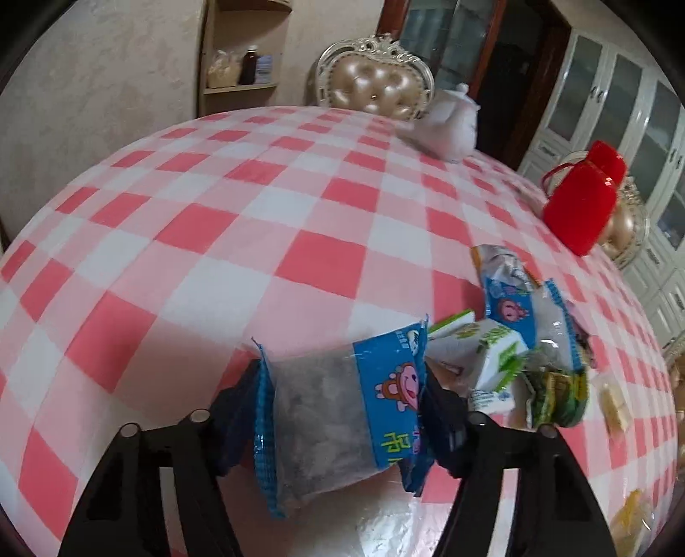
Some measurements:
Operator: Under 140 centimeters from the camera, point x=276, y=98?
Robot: yes
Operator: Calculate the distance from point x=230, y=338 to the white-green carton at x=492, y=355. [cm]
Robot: 13.5
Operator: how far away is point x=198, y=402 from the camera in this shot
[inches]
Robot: 4.2
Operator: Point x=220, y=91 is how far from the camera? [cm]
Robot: 59.5
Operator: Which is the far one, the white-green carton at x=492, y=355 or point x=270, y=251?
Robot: point x=270, y=251
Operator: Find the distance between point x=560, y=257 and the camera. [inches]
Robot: 11.9
